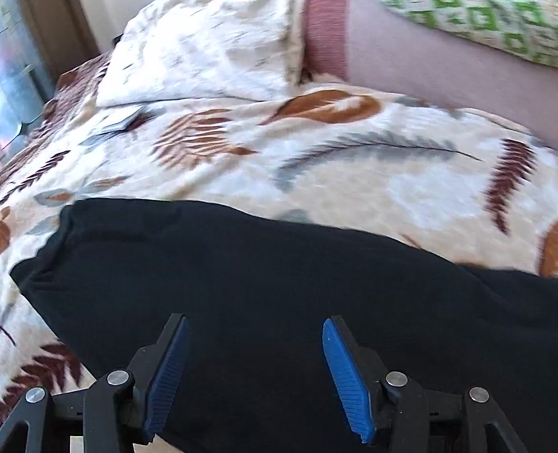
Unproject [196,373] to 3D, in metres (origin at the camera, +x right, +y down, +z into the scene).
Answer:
(-0.052, 0.094, 0.166)

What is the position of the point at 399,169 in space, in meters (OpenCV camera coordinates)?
(0.129, -0.062, 0.295)

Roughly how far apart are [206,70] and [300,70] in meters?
0.158

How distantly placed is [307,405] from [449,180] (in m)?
0.262

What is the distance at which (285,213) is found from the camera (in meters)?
0.267

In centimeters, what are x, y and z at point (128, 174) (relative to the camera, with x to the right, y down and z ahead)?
(-18.7, -6.8, 33.2)

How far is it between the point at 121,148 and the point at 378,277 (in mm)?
377

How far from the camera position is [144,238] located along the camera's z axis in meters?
0.227

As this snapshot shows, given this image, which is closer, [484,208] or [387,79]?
[484,208]

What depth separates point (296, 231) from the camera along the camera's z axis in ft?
0.703

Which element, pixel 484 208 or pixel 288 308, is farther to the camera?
pixel 484 208

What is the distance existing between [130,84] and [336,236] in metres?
0.463

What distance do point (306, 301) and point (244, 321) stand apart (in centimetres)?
4.3

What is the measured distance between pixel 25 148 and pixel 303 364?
2.208 ft

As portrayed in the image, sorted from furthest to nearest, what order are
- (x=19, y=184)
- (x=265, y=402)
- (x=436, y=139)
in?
(x=19, y=184)
(x=436, y=139)
(x=265, y=402)

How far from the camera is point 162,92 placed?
0.432 metres

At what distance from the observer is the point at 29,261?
20.4cm

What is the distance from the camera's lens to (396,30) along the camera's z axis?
0.367 meters

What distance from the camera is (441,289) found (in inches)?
6.77

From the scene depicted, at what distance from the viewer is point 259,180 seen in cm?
30.1

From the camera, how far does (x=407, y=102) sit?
0.403 m

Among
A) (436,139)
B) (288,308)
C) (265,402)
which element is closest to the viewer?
(265,402)

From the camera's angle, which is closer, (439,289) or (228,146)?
(439,289)
